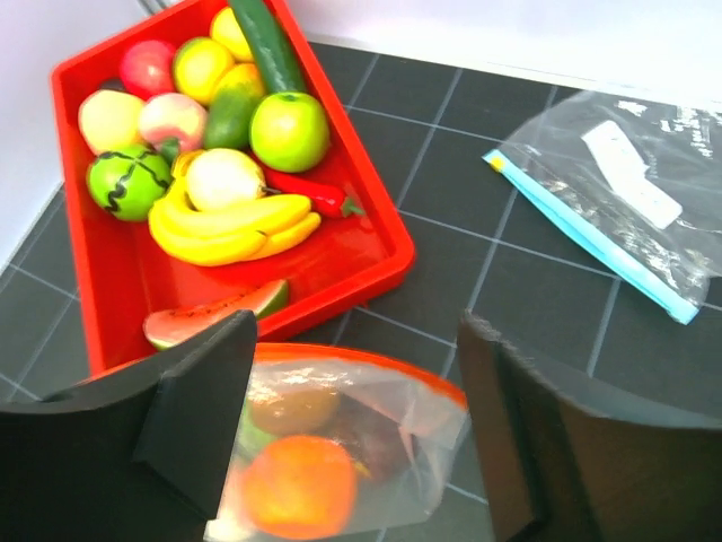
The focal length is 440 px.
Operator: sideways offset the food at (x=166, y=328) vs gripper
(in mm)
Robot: Left 185 mm
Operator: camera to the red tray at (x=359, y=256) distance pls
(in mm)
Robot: 436 mm
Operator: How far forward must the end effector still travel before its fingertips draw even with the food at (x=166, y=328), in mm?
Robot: 144 mm
